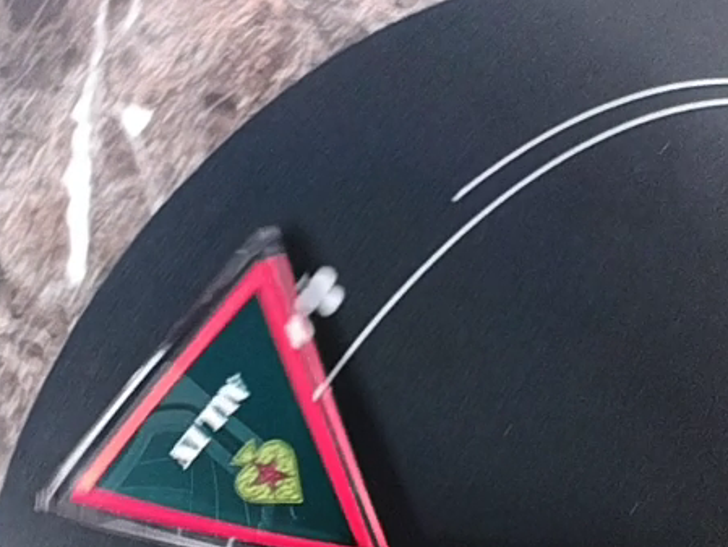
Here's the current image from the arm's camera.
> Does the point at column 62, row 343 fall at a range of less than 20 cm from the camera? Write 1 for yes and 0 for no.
1
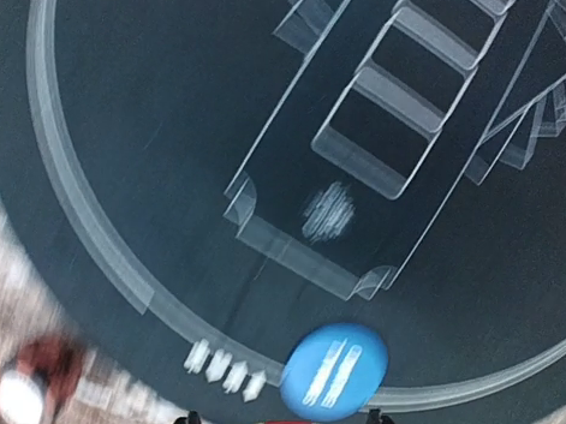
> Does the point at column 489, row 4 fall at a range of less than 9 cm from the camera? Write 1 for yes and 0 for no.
0
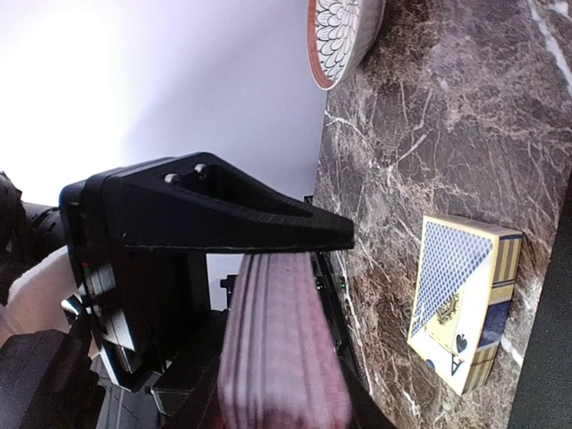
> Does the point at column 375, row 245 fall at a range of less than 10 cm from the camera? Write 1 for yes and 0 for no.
0
